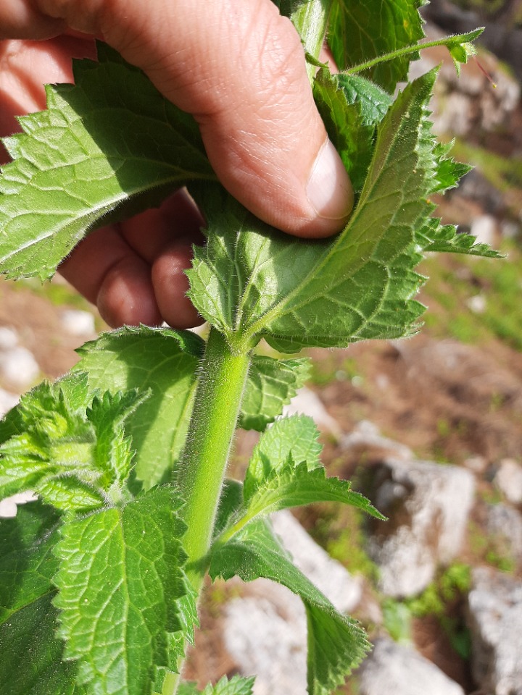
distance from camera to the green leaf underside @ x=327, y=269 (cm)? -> 17.5
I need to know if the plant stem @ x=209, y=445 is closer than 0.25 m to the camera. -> yes
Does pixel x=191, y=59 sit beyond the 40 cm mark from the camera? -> no
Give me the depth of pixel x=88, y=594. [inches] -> 6.1
